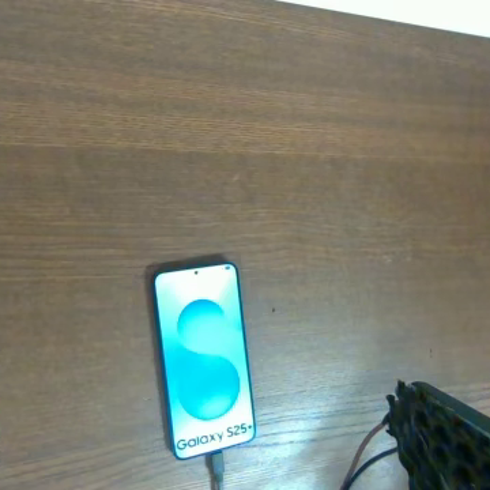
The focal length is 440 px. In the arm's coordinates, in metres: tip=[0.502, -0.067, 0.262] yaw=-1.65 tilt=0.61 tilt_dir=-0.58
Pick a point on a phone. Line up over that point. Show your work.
Phone: at (199, 305)
Spot straight below the gripper: (86, 311)
Gap right in the image ≈ 0.091 m
Gap up in the image ≈ 0.004 m
Image right, in the arm's axes = (cos(yaw), sin(yaw)) = (cos(-1.65), sin(-1.65)) = (-0.079, -0.997)
Image up, in the arm's axes = (-sin(yaw), cos(yaw)) = (0.997, -0.079)
Move = gap right * image right + gap up * image up = 0.091 * (-0.079, -0.997) + 0.004 * (0.997, -0.079) = (-0.003, -0.091) m
New position = tip + move = (0.502, -0.067) + (-0.003, -0.091) = (0.499, -0.158) m
Length of the move = sqrt((-0.003)^2 + (-0.091)^2) = 0.091 m
Lined up to begin with (within 0.02 m)? 0.091 >= 0.02, so no
